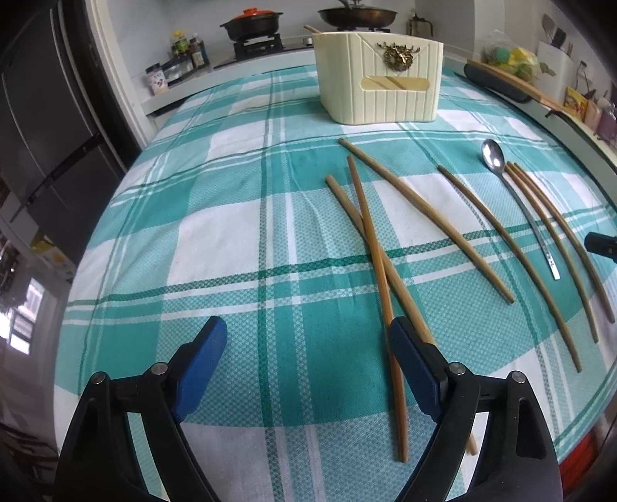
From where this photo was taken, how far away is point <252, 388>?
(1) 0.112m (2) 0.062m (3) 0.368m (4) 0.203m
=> 1
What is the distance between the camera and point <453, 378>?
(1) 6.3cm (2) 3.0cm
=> 1
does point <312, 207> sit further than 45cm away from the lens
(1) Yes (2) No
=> 2
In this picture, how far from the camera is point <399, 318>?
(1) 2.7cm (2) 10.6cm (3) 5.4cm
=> 2
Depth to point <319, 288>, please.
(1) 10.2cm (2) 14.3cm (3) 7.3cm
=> 2
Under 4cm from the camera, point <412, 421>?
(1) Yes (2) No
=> 2
